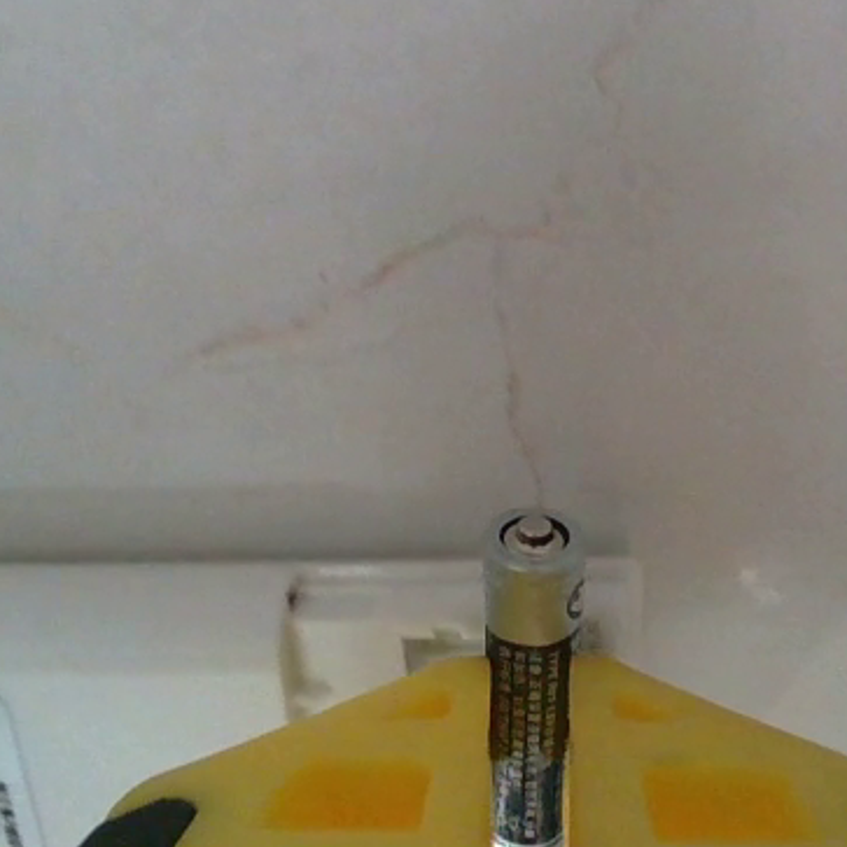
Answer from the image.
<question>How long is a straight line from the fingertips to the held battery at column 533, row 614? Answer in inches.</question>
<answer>0.6 in.</answer>
